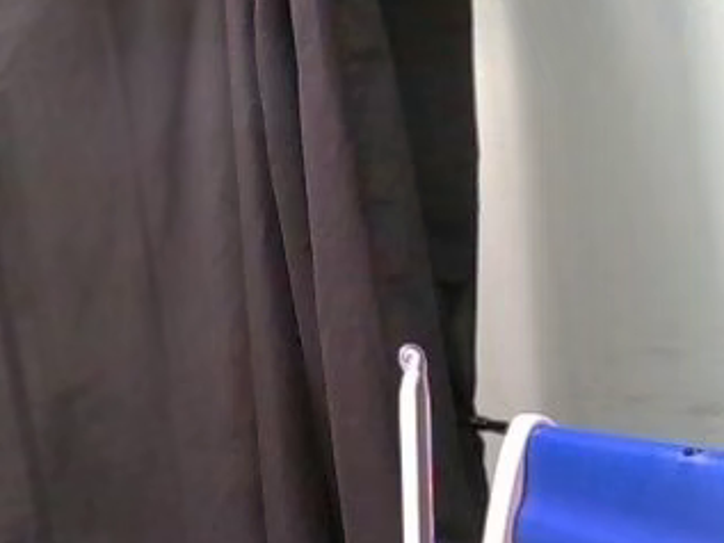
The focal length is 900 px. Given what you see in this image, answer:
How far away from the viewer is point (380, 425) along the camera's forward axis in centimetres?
88.8

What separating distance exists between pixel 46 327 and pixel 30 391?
84 mm

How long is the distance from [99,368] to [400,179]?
47.5 centimetres

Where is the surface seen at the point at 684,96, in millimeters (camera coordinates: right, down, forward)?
(330, -178, 939)

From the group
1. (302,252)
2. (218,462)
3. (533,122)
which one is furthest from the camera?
(533,122)

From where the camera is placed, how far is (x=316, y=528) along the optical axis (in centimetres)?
97.3

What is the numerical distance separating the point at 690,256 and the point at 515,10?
47.3 centimetres

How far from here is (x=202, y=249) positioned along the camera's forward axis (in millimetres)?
1150

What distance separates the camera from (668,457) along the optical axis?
0.390 metres

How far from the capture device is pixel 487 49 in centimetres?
133.1

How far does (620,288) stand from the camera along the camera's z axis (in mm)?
1073

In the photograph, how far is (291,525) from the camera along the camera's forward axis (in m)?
0.975

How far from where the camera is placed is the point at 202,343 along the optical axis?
3.736 feet

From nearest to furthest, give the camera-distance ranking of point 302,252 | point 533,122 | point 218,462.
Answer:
point 302,252 < point 218,462 < point 533,122

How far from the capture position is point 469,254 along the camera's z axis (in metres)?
1.192

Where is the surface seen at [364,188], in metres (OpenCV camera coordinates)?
(0.002, -0.082, 0.923)

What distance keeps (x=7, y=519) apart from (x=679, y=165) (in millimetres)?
903

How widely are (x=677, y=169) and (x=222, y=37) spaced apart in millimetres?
570

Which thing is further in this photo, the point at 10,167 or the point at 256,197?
the point at 10,167

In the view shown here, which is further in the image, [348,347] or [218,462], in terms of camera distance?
[218,462]

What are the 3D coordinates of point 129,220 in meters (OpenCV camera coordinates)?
(-0.297, -0.064, 1.163)

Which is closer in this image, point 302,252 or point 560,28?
point 302,252

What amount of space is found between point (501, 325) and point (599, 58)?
0.446 meters
